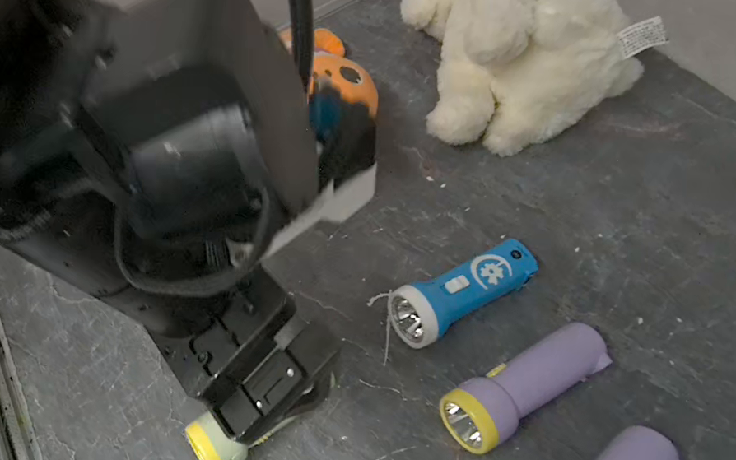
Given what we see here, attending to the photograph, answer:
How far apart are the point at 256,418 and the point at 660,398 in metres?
0.341

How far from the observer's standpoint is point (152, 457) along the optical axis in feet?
1.316

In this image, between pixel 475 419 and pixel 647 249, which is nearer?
pixel 475 419

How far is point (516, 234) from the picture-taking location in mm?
552

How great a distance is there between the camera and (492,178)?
588 millimetres

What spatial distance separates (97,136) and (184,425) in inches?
13.42

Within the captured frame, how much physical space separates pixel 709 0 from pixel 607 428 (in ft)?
1.294

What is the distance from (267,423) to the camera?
10.08 inches

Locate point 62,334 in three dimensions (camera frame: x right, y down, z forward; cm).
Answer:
(-28.2, 8.7, 45.8)

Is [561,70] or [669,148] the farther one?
[669,148]

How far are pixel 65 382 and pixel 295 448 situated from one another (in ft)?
0.700

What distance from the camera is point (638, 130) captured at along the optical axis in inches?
24.74

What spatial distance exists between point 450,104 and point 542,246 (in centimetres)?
14.6

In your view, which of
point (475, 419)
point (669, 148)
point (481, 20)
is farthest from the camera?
point (669, 148)

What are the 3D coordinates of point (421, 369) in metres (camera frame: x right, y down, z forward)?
(0.040, 0.107, 0.468)

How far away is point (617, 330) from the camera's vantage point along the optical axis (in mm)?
502

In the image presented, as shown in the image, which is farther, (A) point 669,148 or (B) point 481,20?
(A) point 669,148

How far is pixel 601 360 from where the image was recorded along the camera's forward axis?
45.5 centimetres

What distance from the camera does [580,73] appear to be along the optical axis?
56.5 centimetres

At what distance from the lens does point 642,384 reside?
0.476 meters

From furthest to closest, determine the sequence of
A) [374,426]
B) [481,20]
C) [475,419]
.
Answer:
[481,20] → [374,426] → [475,419]

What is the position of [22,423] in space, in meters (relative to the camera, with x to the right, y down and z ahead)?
(-0.296, 0.153, 0.405)
